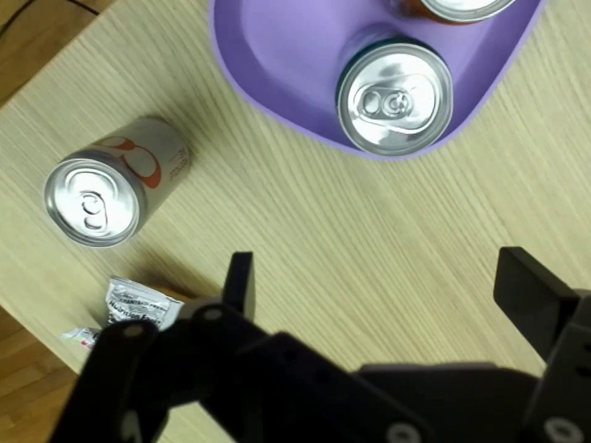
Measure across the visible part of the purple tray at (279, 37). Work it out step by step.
Physical size ~ 17.5 cm
Edge pixels: (228, 79), (499, 79)
Size in the image = 499 - 228 = 271 px
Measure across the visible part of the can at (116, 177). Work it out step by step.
Physical size ~ 5.1 cm
Edge pixels: (85, 147), (152, 213)
Size in the image = sqrt((152 - 85)**2 + (213 - 147)**2) = 94 px
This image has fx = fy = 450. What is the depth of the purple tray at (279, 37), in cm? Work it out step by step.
Depth = focal length * physical size / size in the image = 450 * 17.5 / 271 = 29.1 cm
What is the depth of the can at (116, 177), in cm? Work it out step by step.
Depth = focal length * physical size / size in the image = 450 * 5.1 / 94 = 24.4 cm
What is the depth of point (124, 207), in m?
0.25
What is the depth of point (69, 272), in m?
0.39
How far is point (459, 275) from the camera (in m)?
0.36
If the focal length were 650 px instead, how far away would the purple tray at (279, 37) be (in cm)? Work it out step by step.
Depth = focal length * physical size / size in the image = 650 * 17.5 / 271 = 42.0 cm
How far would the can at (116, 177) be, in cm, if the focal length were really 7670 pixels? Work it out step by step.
Depth = focal length * physical size / size in the image = 7670 * 5.1 / 94 = 416.1 cm
